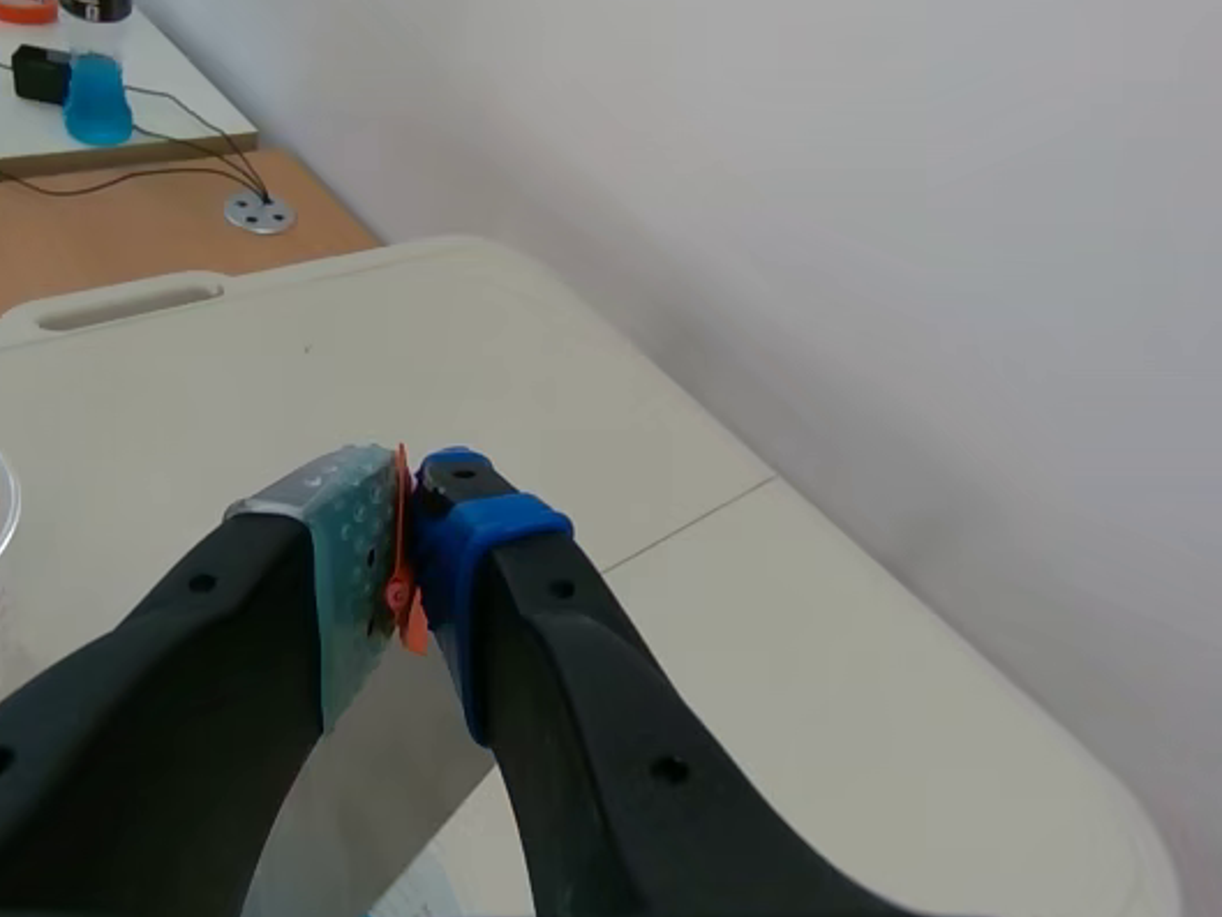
Q1. Please work out how wide the blue liquid at column 95, row 114 is. Round it. Answer in a sentence.
A1. Measured across, the blue liquid at column 95, row 114 comes to 6 cm.

Q2. Where along the depth axis is the blue liquid at column 95, row 114, counting from the camera? Round it. Answer in a sentence.
A2. The z-distance from the camera to the blue liquid at column 95, row 114 is 94 cm.

Q3. How long is the blue liquid at column 95, row 114 in reality? Round it. Answer in a sentence.
A3. Lengthwise, the blue liquid at column 95, row 114 comes in at around 9 cm.

